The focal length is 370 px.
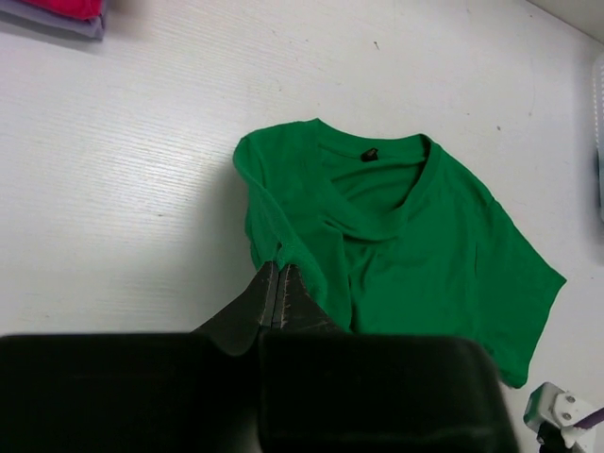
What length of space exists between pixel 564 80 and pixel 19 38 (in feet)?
2.259

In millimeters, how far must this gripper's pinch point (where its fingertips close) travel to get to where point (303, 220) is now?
203

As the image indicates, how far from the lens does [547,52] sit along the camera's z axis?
1.809 feet

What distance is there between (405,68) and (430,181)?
0.455 ft

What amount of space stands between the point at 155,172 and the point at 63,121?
0.252 ft

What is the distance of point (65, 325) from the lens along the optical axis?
272 mm

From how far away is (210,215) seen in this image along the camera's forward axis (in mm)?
324

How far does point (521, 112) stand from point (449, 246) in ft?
0.800

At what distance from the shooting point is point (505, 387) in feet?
1.456

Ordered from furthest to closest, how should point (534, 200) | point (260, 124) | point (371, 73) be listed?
point (534, 200) → point (371, 73) → point (260, 124)

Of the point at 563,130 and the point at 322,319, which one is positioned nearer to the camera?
the point at 322,319

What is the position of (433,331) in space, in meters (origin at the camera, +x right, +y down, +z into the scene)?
(0.153, 0.112, 0.406)

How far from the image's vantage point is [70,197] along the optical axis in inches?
11.10

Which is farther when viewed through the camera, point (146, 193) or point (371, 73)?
point (371, 73)

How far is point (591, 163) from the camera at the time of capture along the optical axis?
22.24 inches

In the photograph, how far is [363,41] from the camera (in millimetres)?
414

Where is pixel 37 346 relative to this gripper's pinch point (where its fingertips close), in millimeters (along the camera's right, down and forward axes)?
(-18, -6, -116)

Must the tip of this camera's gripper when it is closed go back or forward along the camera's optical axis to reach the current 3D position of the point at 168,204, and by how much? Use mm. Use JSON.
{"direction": "forward", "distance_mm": 162}

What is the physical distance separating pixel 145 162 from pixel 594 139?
65.8 centimetres

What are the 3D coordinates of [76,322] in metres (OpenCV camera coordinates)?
(-0.163, 0.069, 0.275)

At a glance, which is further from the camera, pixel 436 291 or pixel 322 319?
pixel 436 291

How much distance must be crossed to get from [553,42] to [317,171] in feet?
1.577

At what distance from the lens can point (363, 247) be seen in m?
0.384

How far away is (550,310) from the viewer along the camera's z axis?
0.482 metres

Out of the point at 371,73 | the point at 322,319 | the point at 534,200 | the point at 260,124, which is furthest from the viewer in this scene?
the point at 534,200

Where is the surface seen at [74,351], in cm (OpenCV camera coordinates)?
(-2.0, 1.1, 3.3)

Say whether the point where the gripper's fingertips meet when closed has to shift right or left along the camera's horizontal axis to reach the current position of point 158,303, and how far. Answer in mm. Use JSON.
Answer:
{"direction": "left", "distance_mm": 105}
